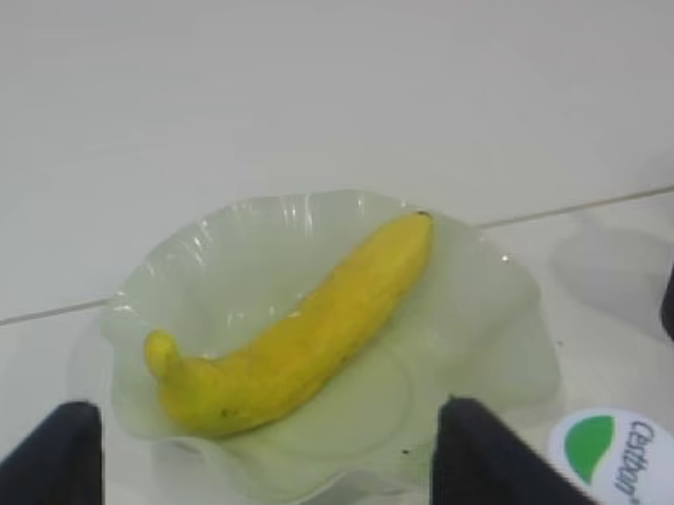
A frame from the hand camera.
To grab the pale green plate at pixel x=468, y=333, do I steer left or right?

Right

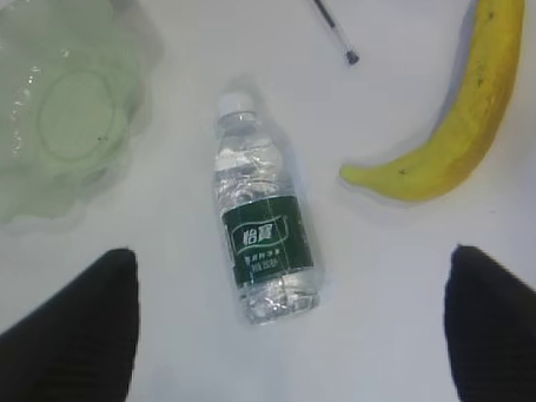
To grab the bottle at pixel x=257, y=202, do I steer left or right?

Left

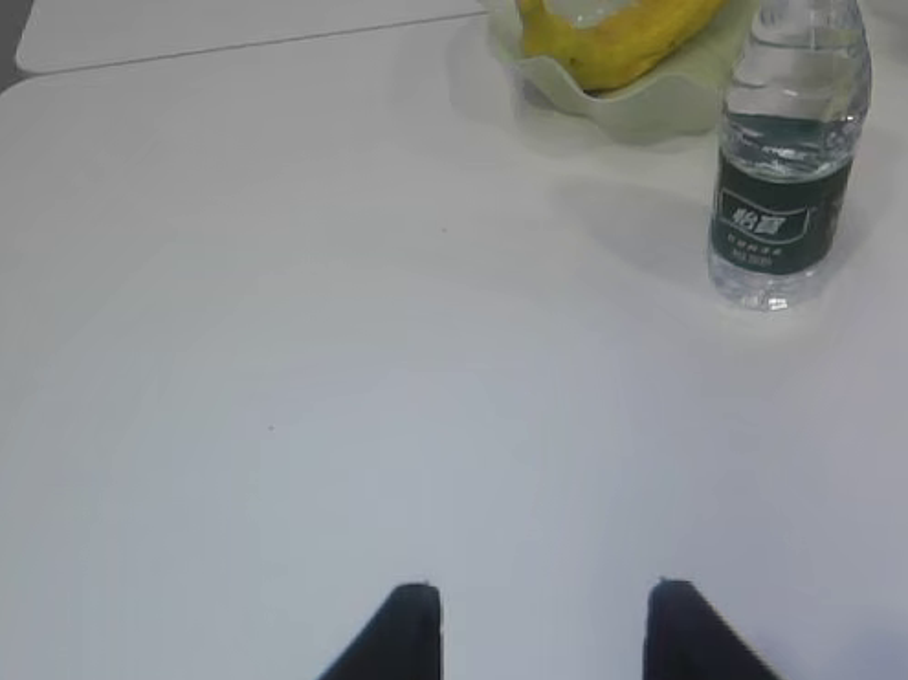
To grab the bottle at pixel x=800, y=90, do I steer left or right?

Right

